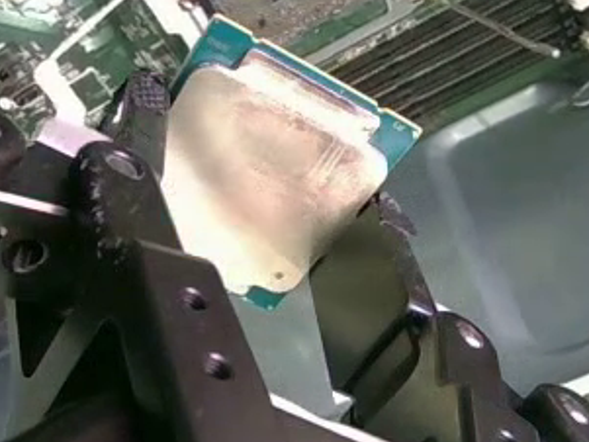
How far into the scene is pixel (488, 409), counting from the camera in centimetres? Number only.
10.2
Checking: how far is pixel (554, 265) from pixel (445, 223) in centimetres? Number only.
4.7
Pixel (554, 265) — depth in centimetres? Number only.
25.5
Would pixel (298, 36) be farther from the viewpoint than pixel (108, 327)?
Yes.
What's the spatial distance between pixel (488, 409) and pixel (486, 194) in centimetres? Number only.
20.1
Estimate how far pixel (108, 327) lies from pixel (298, 36) in the physical scene. I need it in centimetres. Number only.
22.8
Depth reading at pixel (486, 194) in centimetres? Number only.
29.5
What's the depth of pixel (445, 223) in this frame in centimetres? Number only.
29.1
